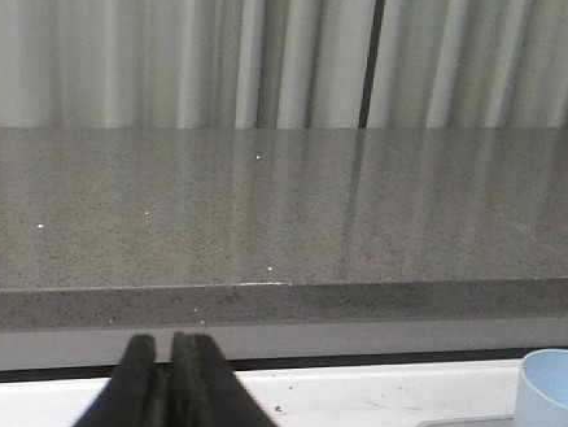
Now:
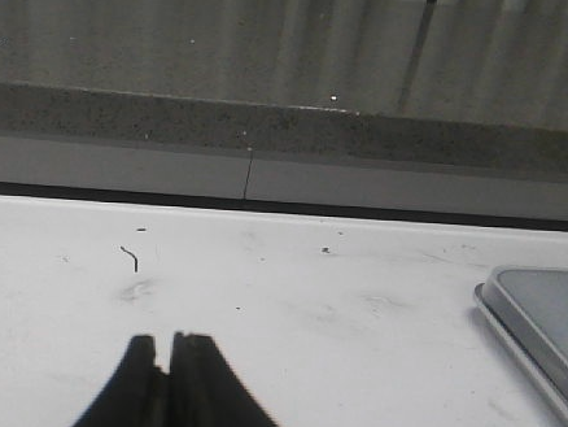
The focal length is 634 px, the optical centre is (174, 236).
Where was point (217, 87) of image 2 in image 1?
[168, 269]
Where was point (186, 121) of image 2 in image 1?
[143, 305]
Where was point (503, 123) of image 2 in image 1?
[416, 279]
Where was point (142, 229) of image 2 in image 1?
hidden
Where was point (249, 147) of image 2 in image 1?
[201, 320]
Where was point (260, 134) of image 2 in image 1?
[209, 309]
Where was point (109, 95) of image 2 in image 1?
[75, 292]
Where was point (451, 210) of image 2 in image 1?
[387, 353]
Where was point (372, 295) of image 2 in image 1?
out of view
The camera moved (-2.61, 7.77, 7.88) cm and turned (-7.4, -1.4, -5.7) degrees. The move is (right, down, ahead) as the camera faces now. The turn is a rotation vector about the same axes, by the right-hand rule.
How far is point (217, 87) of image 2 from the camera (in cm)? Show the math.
Same point in image 1: (168, 269)
Lens distortion: small
Without the rotation = (168, 269) rotated by (7.4, 1.4, 5.7) degrees = (184, 187)
Parallax in y = 187 - 87 = 100 px
Pixels from centre = 187 - 236 = -49 px
Depth = (focal length * move down - pixels from centre * move ahead) / parallax = (634 * 7.77 - (-49) * 7.88) / 100 = (4926.18 - (-386.12)) / 100 = 5312.3 / 100 = 53.1 cm
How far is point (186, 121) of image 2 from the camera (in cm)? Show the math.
Same point in image 1: (143, 305)
Lens distortion: small
Without the rotation = (143, 305) rotated by (7.4, 1.4, 5.7) degrees = (156, 220)
Parallax in y = 220 - 121 = 99 px
Pixels from centre = 220 - 236 = -16 px
Depth = (focal length * move down - pixels from centre * move ahead) / parallax = (634 * 7.77 - (-16) * 7.88) / 99 = (4926.18 - (-126.08)) / 99 = 5052.26 / 99 = 51.0 cm
